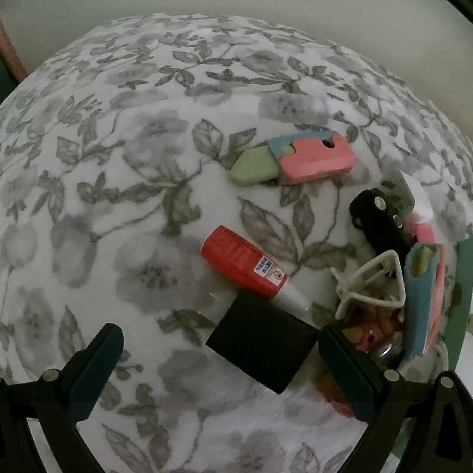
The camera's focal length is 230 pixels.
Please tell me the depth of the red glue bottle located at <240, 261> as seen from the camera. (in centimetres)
13.2 cm
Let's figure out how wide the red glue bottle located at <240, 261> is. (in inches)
0.9 in
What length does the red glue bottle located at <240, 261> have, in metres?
0.075 m
